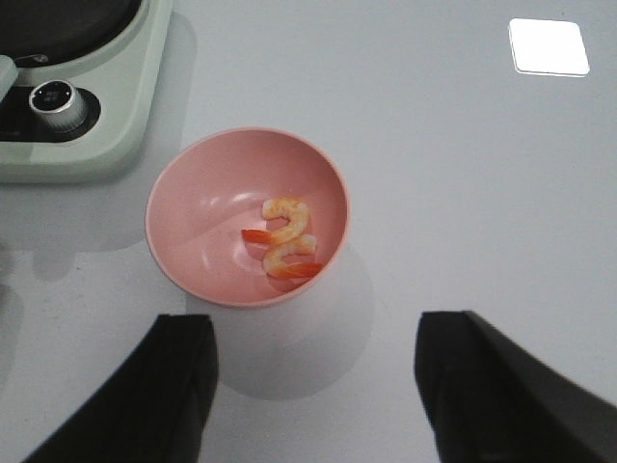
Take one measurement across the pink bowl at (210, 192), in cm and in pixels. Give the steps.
Physical size ~ 13.3 cm
Edges: (146, 217), (348, 217)
Size in pixels = 348 - 146 = 202 px
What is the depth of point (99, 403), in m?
0.08
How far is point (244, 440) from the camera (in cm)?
30.5
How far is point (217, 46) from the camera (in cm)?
47.0
